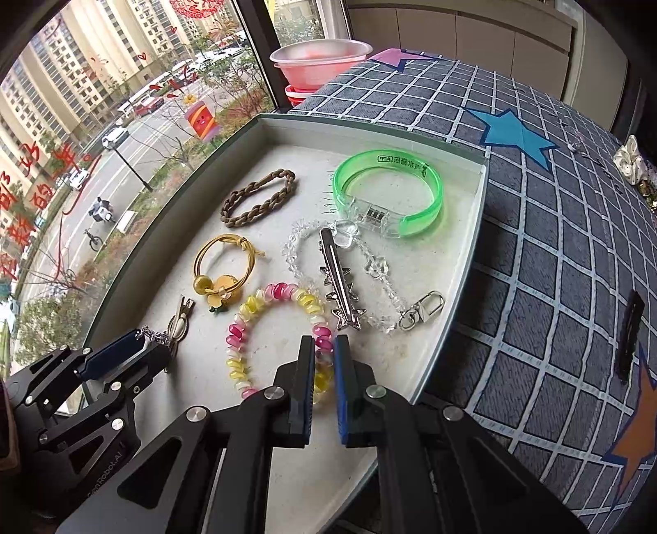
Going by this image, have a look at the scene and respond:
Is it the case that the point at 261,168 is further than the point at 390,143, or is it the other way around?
the point at 261,168

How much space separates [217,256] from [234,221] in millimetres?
30

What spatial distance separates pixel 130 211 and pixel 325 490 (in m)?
0.985

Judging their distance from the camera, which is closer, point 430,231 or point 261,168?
point 430,231

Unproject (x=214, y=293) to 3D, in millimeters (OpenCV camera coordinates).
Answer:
(-68, 8, 150)

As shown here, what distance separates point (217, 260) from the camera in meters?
0.172

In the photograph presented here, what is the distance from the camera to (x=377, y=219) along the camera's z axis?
14.3 centimetres

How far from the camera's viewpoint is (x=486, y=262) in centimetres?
13.6

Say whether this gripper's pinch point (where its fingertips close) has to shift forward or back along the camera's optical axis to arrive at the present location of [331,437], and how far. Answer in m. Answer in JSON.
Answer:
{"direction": "back", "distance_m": 0.018}

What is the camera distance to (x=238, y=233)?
0.178m

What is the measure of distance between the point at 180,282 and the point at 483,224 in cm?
22.7

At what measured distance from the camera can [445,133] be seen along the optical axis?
192mm

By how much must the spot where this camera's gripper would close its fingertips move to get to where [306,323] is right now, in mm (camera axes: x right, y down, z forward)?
(-9, -12, 9)

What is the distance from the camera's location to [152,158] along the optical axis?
65.2 centimetres

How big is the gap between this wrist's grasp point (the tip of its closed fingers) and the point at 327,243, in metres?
0.062

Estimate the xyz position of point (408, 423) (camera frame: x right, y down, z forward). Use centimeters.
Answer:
(2.5, 4.1, 6.2)

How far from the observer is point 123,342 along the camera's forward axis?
13.6cm

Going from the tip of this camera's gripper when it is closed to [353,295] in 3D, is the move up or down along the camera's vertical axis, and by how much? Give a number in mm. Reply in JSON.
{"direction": "up", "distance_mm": 28}

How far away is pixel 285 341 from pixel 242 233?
0.088 metres

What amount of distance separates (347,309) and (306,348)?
0.037 m

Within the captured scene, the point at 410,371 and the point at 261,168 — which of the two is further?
the point at 261,168

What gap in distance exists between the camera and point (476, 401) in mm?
105

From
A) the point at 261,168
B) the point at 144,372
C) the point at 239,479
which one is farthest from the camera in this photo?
the point at 261,168

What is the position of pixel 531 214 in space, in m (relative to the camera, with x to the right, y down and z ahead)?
(0.164, -0.051, 0.141)

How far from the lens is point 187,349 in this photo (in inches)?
5.79

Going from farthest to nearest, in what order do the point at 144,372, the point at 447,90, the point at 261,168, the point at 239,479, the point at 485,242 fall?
1. the point at 447,90
2. the point at 261,168
3. the point at 485,242
4. the point at 144,372
5. the point at 239,479

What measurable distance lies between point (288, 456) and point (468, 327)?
4.75 inches
